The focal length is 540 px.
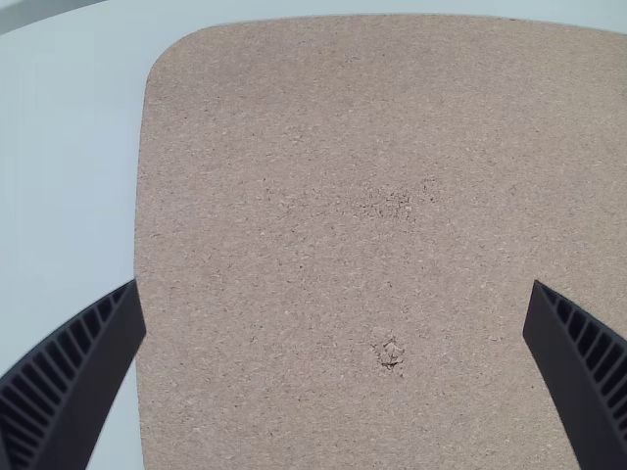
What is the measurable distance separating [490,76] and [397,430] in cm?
19.3

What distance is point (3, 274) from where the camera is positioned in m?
0.25

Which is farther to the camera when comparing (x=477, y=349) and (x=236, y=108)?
(x=236, y=108)

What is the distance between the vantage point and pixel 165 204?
0.26 metres

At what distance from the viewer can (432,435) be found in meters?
0.23

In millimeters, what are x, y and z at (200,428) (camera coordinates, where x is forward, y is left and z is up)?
(229, 63, -85)

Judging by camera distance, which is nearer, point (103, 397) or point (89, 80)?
point (103, 397)

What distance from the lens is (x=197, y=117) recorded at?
270mm

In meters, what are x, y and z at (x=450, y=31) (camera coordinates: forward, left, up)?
(0.287, -0.065, 0.124)

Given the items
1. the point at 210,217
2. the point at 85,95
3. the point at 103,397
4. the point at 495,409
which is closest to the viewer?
the point at 103,397

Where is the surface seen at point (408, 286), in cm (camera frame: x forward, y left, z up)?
(24.8, -3.2, -1.9)

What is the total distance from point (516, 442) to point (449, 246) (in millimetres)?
102

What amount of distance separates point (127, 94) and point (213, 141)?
6.5 cm

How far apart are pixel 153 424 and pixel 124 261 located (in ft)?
0.27

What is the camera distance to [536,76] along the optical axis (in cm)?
28.1

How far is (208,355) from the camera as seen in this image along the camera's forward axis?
0.24 metres

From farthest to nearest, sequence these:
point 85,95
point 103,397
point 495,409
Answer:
point 85,95, point 495,409, point 103,397

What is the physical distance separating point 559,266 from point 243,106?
0.18 m

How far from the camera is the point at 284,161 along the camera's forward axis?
0.865 feet

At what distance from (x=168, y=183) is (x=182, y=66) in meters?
0.07

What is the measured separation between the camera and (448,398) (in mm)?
235

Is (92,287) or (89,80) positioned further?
(89,80)

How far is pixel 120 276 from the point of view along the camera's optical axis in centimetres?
25.0
